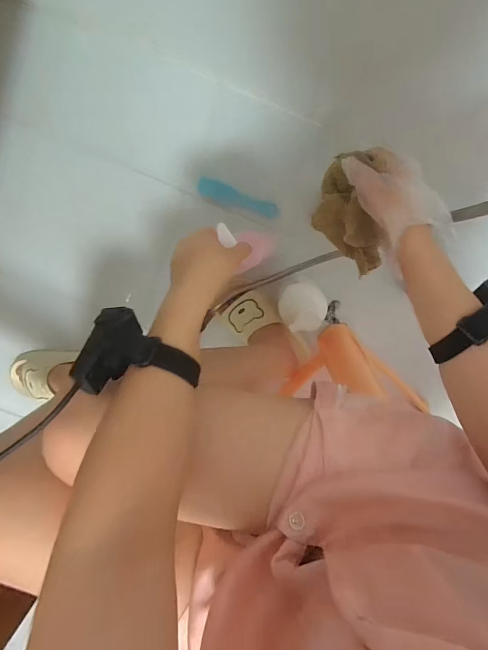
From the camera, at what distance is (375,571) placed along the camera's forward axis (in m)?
0.22

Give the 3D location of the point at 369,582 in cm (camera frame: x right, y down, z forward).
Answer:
(7.1, 14.4, 21.3)

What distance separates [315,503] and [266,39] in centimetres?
72.0

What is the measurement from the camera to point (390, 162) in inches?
14.82

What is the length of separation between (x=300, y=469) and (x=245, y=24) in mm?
709

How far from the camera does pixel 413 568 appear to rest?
0.21 meters

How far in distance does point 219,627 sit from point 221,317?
1.745 ft

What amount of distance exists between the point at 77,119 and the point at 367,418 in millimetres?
779

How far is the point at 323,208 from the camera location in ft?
1.40

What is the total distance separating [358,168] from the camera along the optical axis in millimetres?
384

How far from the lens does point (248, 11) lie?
23.29 inches

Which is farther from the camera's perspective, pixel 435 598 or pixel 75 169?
pixel 75 169

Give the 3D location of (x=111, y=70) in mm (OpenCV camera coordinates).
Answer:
(-255, -494, 691)

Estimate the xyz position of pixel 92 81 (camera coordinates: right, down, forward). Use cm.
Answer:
(-29.5, -47.7, 70.3)

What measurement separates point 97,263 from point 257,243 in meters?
0.35

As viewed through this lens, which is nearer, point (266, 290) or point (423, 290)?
point (423, 290)

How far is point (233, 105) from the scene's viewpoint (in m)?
0.68

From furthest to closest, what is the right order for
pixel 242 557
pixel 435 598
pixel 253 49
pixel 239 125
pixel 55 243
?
pixel 55 243 → pixel 239 125 → pixel 253 49 → pixel 242 557 → pixel 435 598

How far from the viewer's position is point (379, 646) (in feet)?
0.58

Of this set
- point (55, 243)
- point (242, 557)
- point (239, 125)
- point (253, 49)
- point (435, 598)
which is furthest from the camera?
point (55, 243)

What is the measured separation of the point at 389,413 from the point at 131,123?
0.72m

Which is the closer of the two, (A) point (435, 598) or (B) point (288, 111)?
(A) point (435, 598)

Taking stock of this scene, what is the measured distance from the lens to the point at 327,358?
2.312 feet
